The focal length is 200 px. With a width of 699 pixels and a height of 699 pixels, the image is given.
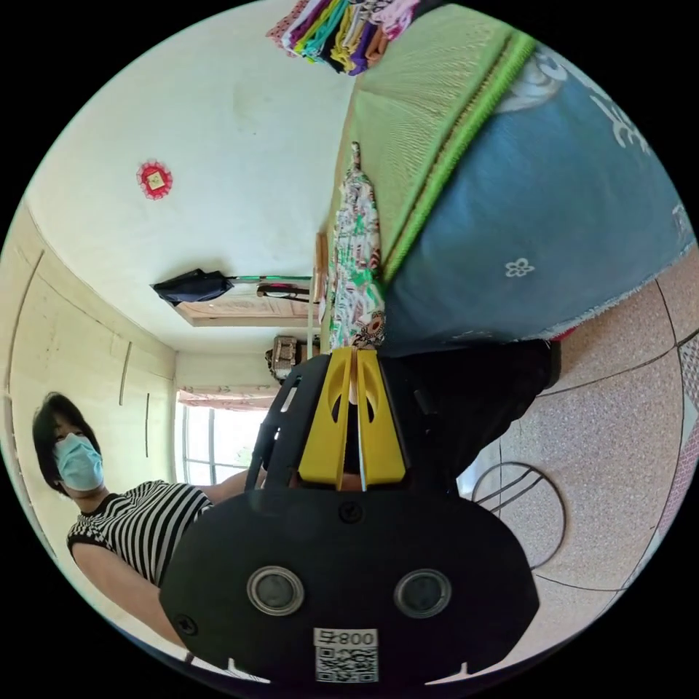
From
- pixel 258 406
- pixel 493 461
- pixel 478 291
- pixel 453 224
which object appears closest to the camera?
pixel 453 224

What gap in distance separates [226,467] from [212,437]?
1.890ft

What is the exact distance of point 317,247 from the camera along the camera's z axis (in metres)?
1.03

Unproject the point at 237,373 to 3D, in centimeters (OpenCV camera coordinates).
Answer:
(-188.6, 28.9, 303.8)

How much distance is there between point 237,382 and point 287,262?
2443mm

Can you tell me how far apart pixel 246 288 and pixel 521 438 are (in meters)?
2.01

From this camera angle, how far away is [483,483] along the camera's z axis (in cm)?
62.0

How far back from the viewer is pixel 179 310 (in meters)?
1.74

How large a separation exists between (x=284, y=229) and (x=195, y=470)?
4140 mm

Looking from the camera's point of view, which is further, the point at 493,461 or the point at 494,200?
the point at 493,461

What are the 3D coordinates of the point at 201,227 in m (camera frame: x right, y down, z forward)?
(-0.927, -0.783, 0.896)

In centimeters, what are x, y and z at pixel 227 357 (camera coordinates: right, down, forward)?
(-209.5, 3.9, 305.0)

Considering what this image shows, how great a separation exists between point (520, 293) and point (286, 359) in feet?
8.31

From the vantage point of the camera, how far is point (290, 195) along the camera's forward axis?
84.3 cm

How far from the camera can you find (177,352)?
279.4 centimetres

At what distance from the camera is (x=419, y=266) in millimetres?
159

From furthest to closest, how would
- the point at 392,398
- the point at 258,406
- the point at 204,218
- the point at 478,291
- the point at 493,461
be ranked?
the point at 258,406 > the point at 204,218 > the point at 493,461 > the point at 478,291 > the point at 392,398

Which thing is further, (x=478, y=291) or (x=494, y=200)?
(x=478, y=291)

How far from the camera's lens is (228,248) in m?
1.12

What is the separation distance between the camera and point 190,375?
9.212 feet

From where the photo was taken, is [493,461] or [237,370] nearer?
[493,461]

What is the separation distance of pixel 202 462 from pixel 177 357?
6.295 feet

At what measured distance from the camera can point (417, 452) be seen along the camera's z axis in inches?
2.53
